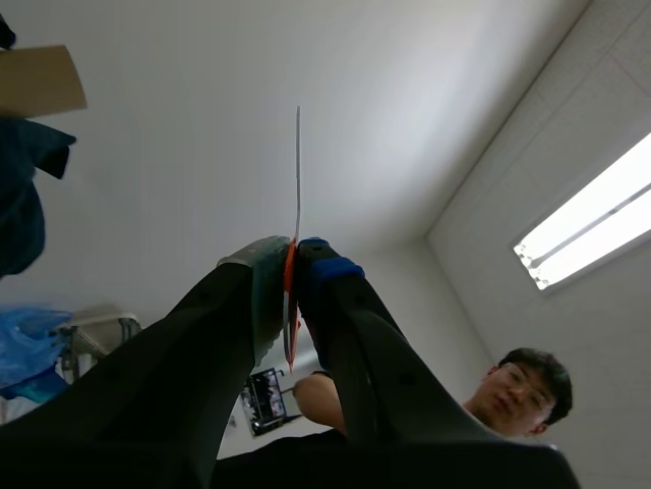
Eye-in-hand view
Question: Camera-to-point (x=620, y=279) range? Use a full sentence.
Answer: The camera is separated from point (x=620, y=279) by 1.54 m.

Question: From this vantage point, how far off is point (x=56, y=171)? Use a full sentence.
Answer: The distance between the lens and point (x=56, y=171) is 0.58 m.

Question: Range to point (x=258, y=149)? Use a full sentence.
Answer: The range from the camera to point (x=258, y=149) is 1.36 m.

